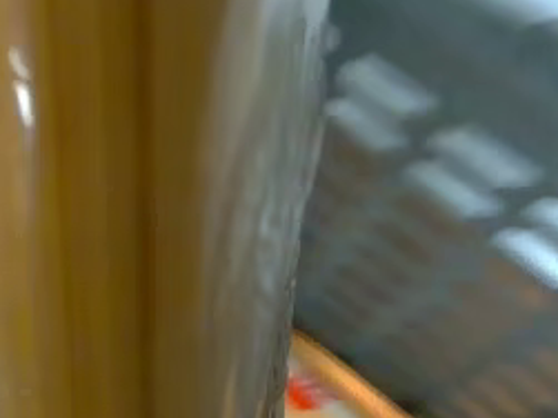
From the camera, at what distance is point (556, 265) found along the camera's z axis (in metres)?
0.263

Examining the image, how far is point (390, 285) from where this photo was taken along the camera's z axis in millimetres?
328

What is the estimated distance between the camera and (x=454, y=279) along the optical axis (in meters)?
0.302

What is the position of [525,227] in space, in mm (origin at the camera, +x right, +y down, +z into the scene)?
(80, 6, 261)

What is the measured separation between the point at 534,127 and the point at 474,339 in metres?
0.114

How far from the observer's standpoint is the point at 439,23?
0.724 ft

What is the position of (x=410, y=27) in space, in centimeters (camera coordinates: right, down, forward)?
(3.8, -5.5, 22.4)

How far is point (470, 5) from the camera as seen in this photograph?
0.216m

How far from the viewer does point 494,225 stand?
269mm

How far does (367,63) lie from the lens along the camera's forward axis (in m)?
0.242

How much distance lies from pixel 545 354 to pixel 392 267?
0.063 meters

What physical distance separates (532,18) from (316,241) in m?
0.147

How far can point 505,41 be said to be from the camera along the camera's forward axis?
0.222m

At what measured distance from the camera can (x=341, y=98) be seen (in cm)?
26.2

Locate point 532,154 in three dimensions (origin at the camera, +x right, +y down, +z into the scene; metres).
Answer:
(0.075, -0.017, 0.238)
